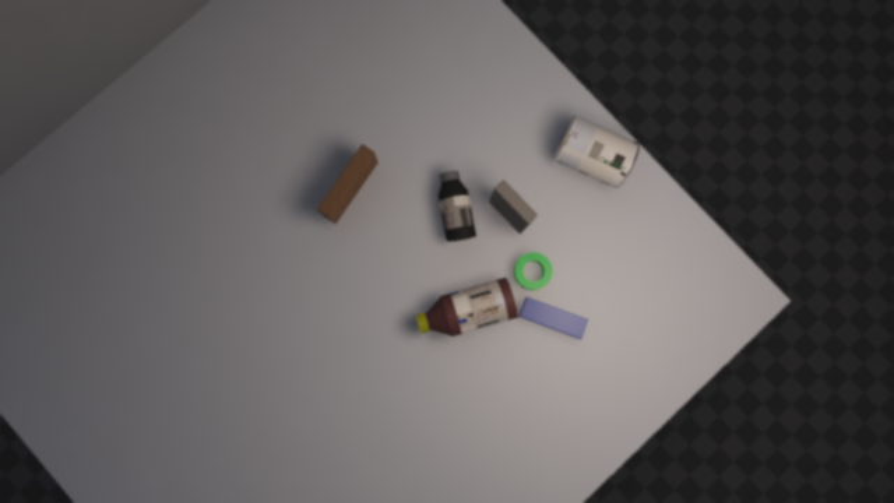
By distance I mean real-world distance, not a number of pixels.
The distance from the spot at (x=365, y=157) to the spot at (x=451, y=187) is 13.5 centimeters.
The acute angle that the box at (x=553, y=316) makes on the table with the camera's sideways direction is 20°.
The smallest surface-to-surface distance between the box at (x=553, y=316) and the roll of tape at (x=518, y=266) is 1.1 centimeters.
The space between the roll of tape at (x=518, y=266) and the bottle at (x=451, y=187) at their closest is 7.2 centimeters.
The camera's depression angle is 83°.
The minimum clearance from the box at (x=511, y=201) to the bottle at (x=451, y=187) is 3.0 centimeters.
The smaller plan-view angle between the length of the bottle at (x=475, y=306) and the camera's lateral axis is 16°.
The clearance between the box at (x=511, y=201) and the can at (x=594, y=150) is 9.2 centimeters.
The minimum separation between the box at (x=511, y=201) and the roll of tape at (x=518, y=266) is 3.2 centimeters.
